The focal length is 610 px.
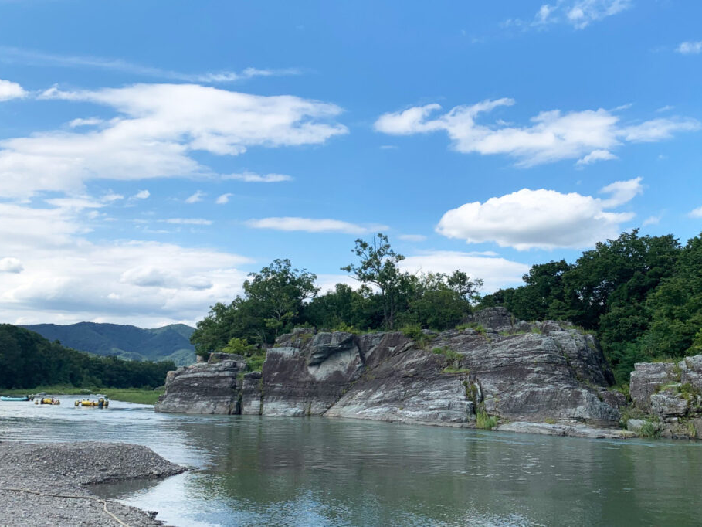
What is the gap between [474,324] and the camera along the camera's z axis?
7841 centimetres

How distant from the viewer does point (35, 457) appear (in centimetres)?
2734

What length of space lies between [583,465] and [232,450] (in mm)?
20587

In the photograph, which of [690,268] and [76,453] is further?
[690,268]

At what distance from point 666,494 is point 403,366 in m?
47.4

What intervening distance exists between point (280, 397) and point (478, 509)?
57.4m

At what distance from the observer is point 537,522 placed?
20595mm

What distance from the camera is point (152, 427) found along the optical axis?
5392cm

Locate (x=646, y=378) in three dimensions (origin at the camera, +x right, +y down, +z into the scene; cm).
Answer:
(2604, 1012, 5472)

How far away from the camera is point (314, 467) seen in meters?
31.9

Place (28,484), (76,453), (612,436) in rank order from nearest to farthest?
1. (28,484)
2. (76,453)
3. (612,436)

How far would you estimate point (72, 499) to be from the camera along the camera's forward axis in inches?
823

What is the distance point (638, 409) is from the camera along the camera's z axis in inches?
2140

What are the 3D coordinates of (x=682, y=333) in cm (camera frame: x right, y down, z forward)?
(3160, 669, 5936)

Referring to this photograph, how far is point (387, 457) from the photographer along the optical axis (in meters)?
35.8

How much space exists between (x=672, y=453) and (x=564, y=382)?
19.5 meters

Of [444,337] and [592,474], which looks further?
[444,337]

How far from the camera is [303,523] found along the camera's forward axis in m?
19.7

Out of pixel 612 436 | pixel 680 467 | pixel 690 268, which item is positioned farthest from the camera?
pixel 690 268

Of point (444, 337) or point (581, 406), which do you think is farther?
point (444, 337)

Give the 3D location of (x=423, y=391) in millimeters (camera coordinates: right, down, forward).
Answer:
(7868, 13895, 66836)

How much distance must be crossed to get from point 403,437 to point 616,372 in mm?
34332

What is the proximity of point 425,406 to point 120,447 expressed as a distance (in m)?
39.5
